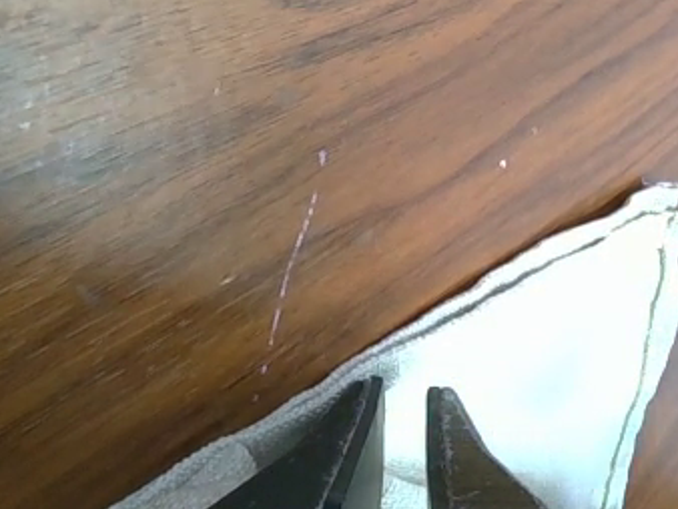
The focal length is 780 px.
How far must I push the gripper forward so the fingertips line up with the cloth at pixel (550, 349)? approximately 4.2 cm
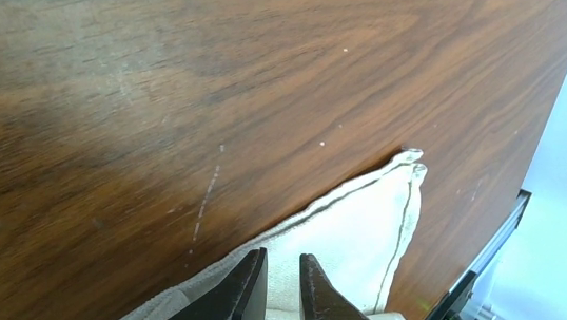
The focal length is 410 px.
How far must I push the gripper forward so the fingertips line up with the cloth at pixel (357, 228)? approximately 5.1 cm
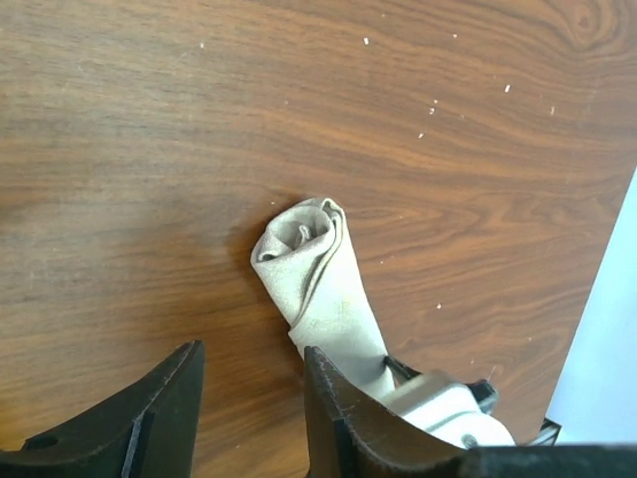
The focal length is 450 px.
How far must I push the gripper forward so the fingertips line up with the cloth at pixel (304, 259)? approximately 10.1 cm
